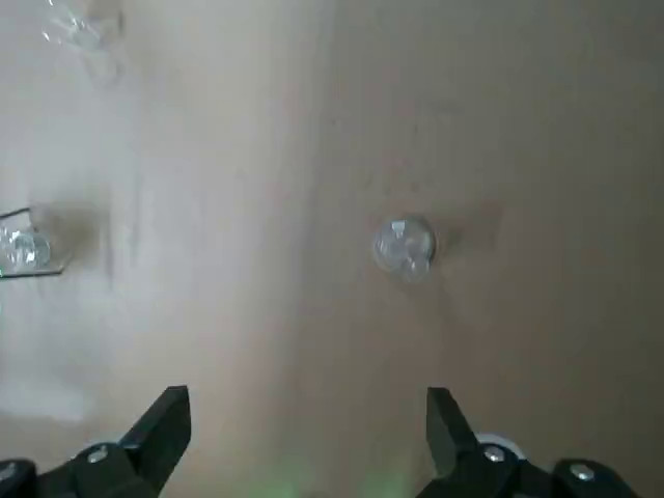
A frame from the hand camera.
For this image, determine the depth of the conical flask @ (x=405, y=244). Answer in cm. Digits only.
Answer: 60.4
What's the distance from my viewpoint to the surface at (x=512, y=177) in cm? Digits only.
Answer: 57.9
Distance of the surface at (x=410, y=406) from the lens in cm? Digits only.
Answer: 64.3
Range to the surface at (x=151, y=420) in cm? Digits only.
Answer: 11.5
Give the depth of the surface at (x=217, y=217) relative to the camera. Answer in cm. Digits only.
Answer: 61.7
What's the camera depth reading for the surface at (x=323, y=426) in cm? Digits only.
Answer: 65.8
